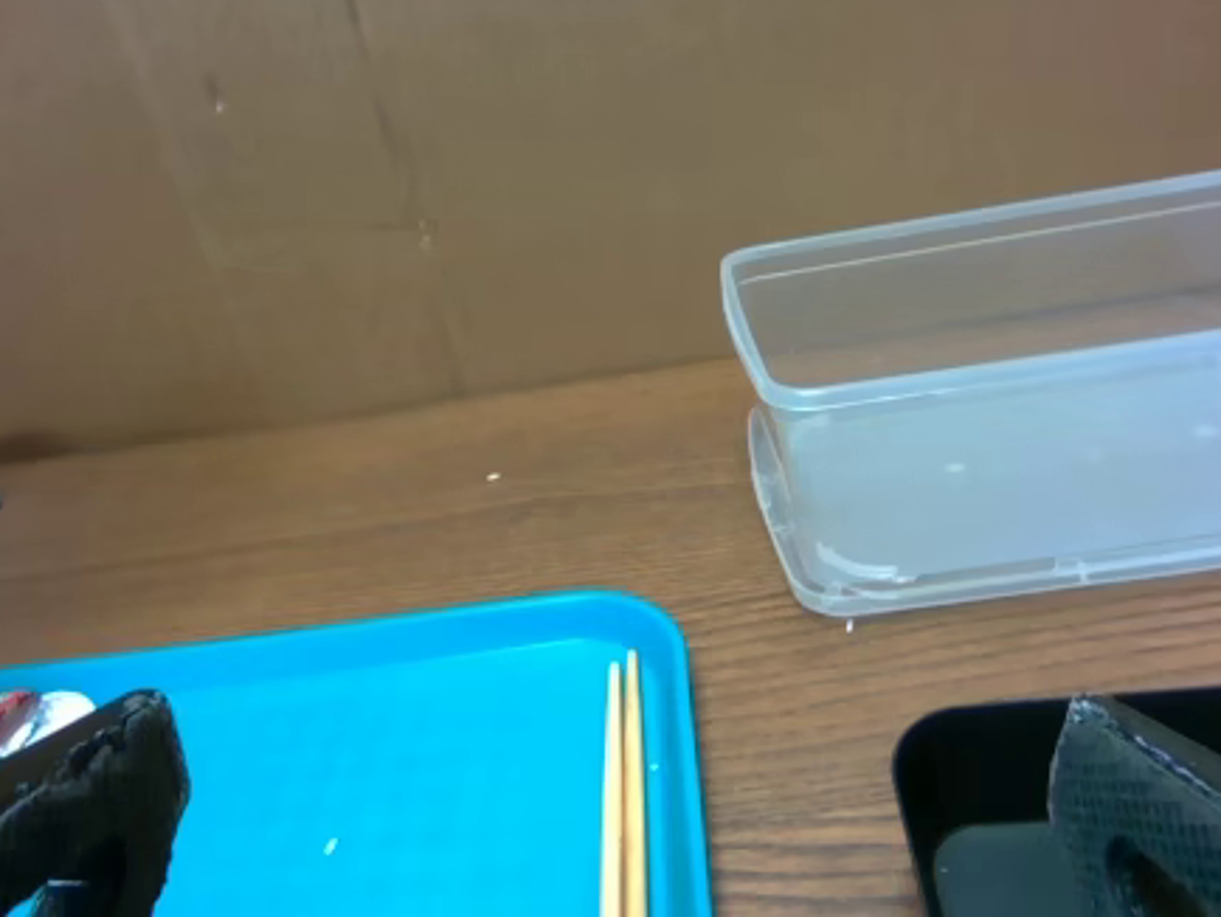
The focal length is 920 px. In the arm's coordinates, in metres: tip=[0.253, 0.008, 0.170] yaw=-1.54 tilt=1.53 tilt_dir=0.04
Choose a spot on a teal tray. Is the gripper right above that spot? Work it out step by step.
Teal tray: at (392, 735)
Going straight down, the gripper lands: below the image
Error right in the image ≈ -0.122 m
Error up in the image ≈ 0.190 m
Image right, in the arm's axes = (cos(yaw), sin(yaw)) = (cos(-1.54), sin(-1.54)) = (0.031, -1.000)
Image up, in the arm's axes = (-sin(yaw), cos(yaw)) = (1.000, 0.031)
Move = error right · image right + error up · image up = -0.122 · (0.031, -1.000) + 0.190 · (1.000, 0.031) = (0.186, 0.128) m
New position = tip + move = (0.253, 0.008) + (0.186, 0.128) = (0.439, 0.136) m
Length of the move = √(0.186² + 0.128²) = 0.226 m
Lined up (within 0.02 m)? 0.226 ≥ 0.02, so no
